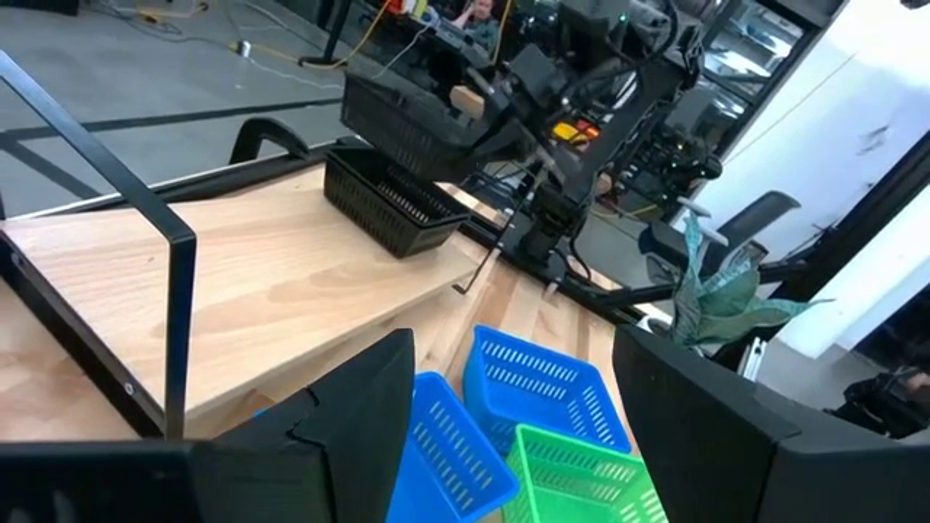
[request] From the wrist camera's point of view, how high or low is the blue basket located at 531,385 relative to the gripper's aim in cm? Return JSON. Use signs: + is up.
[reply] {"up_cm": -24.2}
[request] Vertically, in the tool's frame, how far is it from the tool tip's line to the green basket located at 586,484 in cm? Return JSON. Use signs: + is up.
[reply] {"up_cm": -27.4}
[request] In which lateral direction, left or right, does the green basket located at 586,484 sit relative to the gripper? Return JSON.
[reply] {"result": "right"}
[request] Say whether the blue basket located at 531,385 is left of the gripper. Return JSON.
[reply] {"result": false}
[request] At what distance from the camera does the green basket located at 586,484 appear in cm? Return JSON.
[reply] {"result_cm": 42.3}
